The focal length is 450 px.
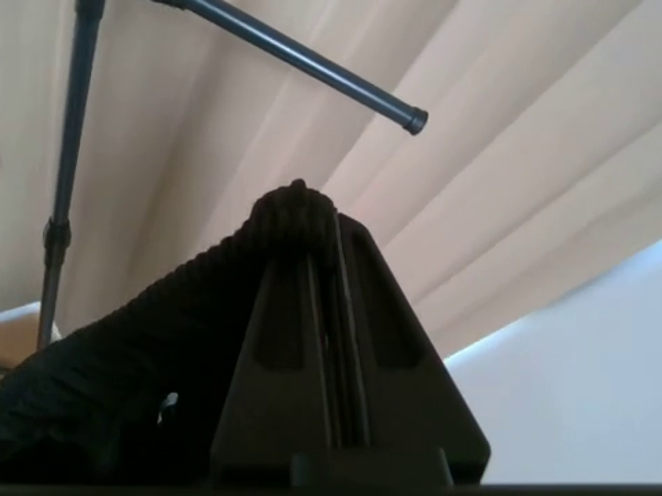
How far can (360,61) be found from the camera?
65.1 cm

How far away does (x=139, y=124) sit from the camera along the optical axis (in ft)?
2.389

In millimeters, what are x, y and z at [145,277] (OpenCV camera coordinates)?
(-468, 74, 1097)

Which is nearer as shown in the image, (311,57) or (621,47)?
(311,57)

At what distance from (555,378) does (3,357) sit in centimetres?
136.3

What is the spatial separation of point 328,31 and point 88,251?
71.5cm

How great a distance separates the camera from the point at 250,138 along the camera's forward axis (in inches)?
29.81

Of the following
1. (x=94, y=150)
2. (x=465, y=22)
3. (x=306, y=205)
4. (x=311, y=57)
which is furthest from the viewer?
(x=94, y=150)

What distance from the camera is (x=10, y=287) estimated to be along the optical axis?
1.093 metres

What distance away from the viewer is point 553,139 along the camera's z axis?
28.61 inches

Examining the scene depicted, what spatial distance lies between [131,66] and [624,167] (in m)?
0.782

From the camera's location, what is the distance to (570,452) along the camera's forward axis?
3.061ft

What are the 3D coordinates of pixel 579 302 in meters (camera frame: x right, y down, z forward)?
(0.533, 0.117, 1.033)

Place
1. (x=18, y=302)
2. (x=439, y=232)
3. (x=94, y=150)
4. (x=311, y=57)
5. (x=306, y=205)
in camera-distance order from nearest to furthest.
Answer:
(x=306, y=205), (x=311, y=57), (x=94, y=150), (x=439, y=232), (x=18, y=302)

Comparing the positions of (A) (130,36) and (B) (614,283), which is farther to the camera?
(B) (614,283)

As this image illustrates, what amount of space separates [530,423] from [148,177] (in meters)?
0.963

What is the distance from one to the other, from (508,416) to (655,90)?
0.734 m

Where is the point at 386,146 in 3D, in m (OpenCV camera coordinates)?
(0.088, -0.167, 0.754)

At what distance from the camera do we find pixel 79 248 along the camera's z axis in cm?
94.8

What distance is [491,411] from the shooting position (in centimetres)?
112.5

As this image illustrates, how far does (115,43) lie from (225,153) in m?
0.245

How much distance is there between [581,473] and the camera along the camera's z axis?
2.967 feet

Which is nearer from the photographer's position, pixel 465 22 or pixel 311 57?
pixel 311 57
